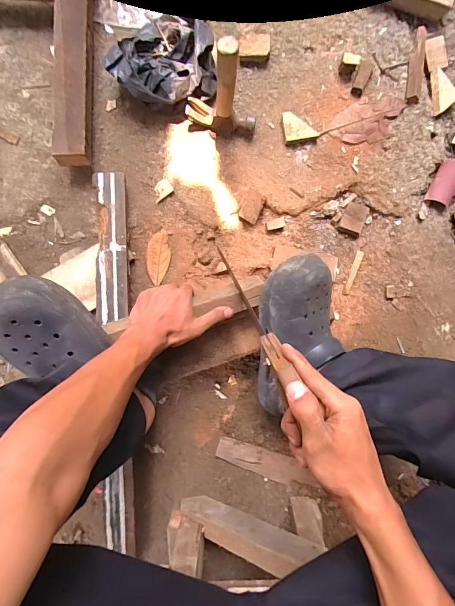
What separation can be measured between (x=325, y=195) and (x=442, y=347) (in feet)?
1.177

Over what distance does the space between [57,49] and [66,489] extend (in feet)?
2.319

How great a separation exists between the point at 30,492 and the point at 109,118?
2.171ft

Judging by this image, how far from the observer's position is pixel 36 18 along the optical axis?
0.684 meters

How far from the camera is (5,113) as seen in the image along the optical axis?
26.86 inches

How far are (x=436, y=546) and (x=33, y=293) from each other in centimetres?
47.6

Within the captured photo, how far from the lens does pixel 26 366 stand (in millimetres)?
456

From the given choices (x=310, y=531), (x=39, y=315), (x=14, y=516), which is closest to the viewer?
(x=14, y=516)

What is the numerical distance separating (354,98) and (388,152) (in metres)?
0.123

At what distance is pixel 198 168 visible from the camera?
2.237 ft

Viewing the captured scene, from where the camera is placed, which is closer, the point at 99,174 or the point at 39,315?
the point at 39,315

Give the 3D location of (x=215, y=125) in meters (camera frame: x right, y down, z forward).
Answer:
(-0.023, -0.330, 0.666)

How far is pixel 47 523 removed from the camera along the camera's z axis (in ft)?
0.785

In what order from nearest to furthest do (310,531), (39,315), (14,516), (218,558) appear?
1. (14,516)
2. (39,315)
3. (310,531)
4. (218,558)

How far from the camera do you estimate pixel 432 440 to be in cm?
38.3

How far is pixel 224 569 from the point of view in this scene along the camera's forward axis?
2.195ft

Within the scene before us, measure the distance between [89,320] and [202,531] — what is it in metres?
0.397

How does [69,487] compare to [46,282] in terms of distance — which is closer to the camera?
[69,487]

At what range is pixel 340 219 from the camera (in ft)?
2.261

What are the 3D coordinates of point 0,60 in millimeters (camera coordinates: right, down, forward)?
(-433, -463, 685)

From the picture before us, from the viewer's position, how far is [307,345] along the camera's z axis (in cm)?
51.0

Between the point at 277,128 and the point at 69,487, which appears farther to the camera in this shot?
the point at 277,128

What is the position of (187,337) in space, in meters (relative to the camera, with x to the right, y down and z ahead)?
(-0.057, 0.049, 0.510)
